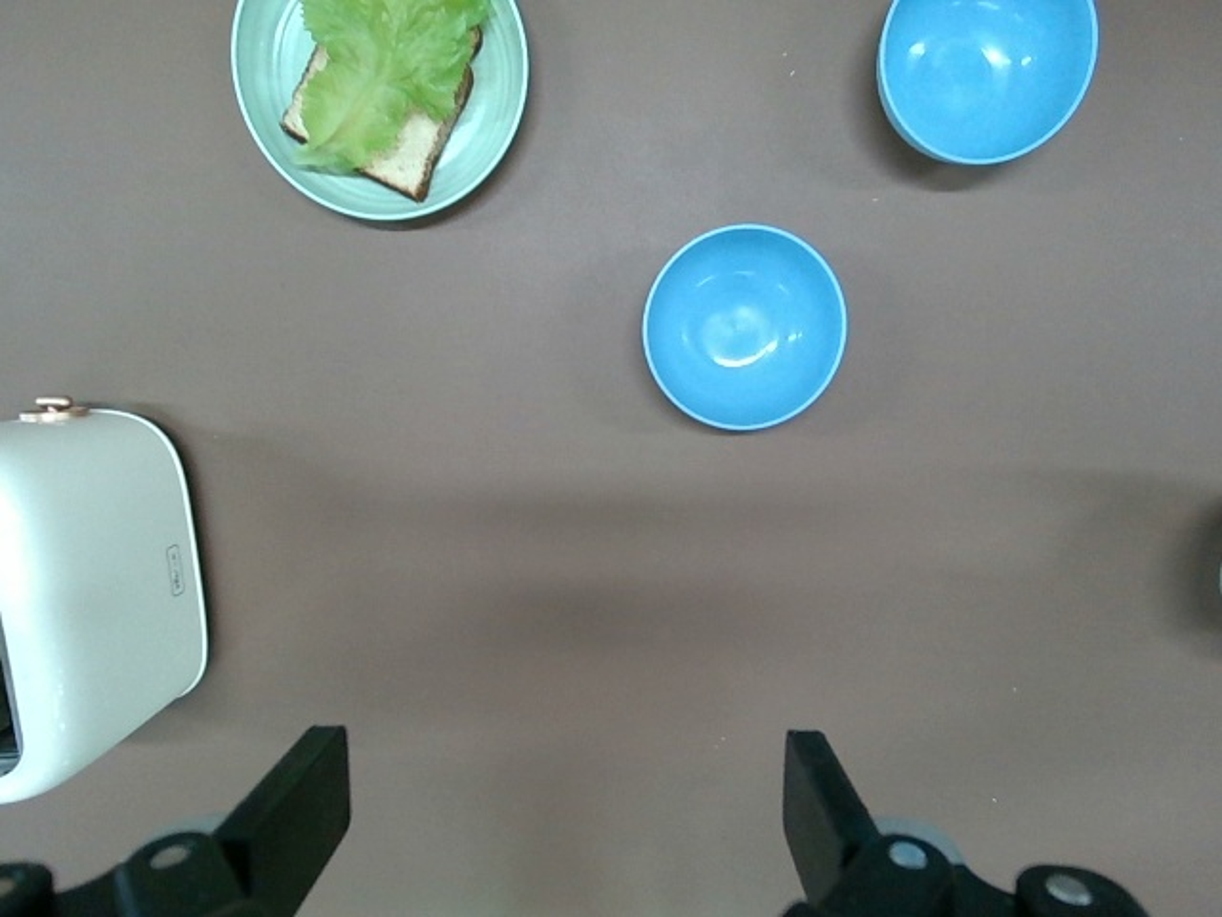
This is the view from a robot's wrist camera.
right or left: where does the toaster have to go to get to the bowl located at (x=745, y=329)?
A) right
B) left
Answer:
A
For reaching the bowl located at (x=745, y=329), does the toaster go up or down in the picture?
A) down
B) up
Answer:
B
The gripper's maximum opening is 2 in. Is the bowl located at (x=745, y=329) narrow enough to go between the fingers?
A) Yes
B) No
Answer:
B
